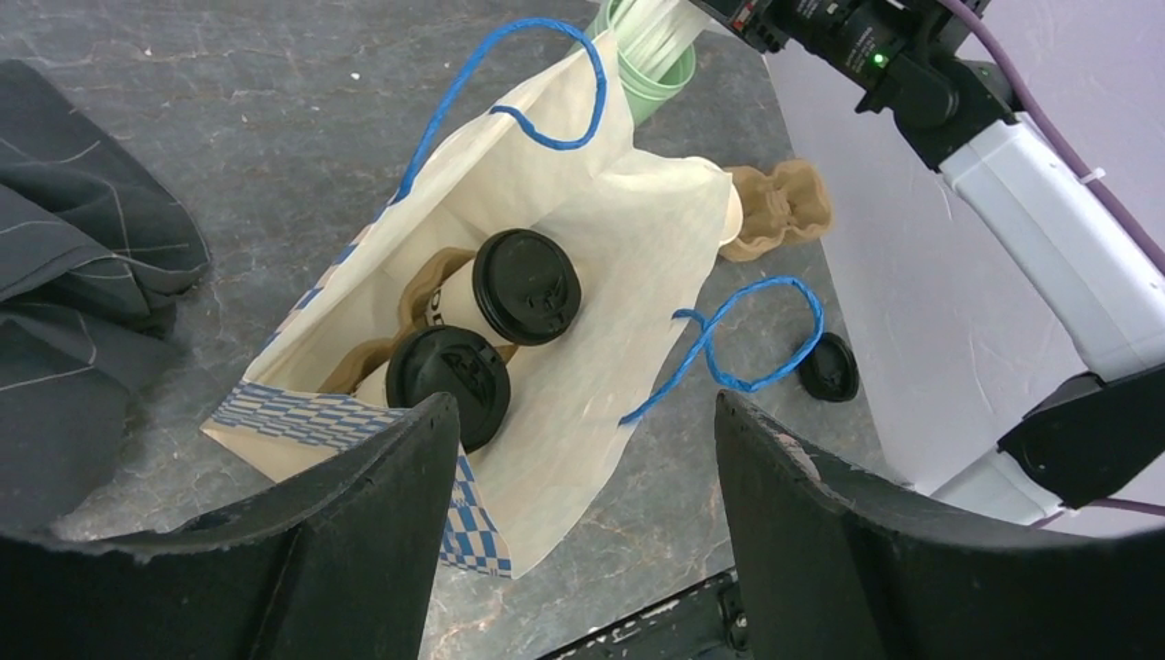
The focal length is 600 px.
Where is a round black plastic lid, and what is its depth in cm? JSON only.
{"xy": [827, 371], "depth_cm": 78.0}
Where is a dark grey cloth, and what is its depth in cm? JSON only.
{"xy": [110, 289], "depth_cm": 33.5}
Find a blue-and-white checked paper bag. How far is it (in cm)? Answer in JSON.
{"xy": [628, 205], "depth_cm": 40.4}
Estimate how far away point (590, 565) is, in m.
0.56
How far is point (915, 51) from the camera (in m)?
0.41
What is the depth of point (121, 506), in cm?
39.1
